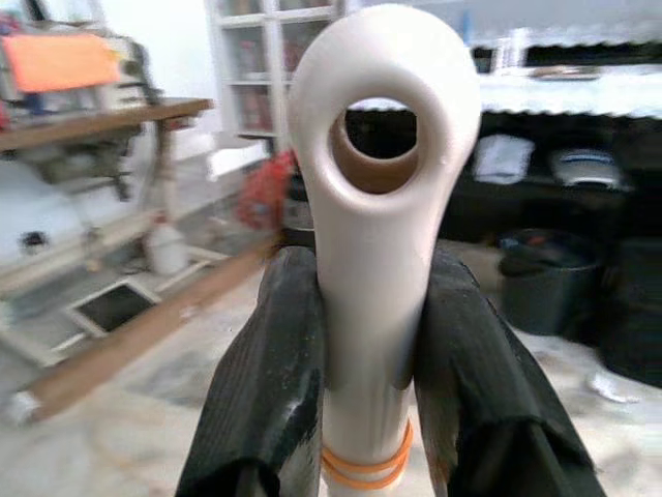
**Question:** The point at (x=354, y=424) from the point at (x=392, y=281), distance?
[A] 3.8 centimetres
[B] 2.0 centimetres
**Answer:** A

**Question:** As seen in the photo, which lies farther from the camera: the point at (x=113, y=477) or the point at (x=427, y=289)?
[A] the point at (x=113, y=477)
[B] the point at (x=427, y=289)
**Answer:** A

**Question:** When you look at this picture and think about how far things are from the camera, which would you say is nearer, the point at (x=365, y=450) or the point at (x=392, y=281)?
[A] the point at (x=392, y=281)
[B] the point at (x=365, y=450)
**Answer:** A

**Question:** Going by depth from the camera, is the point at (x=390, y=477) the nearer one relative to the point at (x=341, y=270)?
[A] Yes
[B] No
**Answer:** B

